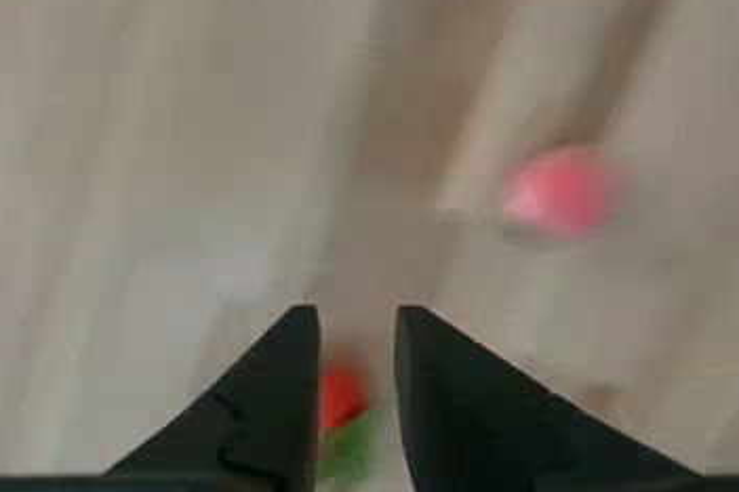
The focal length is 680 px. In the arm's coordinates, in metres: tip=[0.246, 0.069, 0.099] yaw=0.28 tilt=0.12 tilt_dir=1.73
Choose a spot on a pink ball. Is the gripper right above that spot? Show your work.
Pink ball: pixel (561, 188)
Going straight down, the gripper lands at: (333, 200)
Gap right in the picture ≈ 0.072 m
Gap up in the picture ≈ 0.005 m
Picture right, in the arm's axes = (cos(yaw), sin(yaw)) = (cos(0.28), sin(0.28)) = (0.961, 0.276)
Picture up, in the arm's axes = (-sin(yaw), cos(yaw)) = (-0.276, 0.961)
Move = gap right × picture right + gap up × picture up = 0.072 × (0.961, 0.276) + 0.005 × (-0.276, 0.961) = (0.068, 0.025) m
Goal = tip + move = (0.246, 0.069) + (0.068, 0.025) = (0.314, 0.094) m
Length of the move = √(0.068² + 0.025²) = 0.072 m
Lined up (within 0.02 m)? 0.072 ≥ 0.02, so no
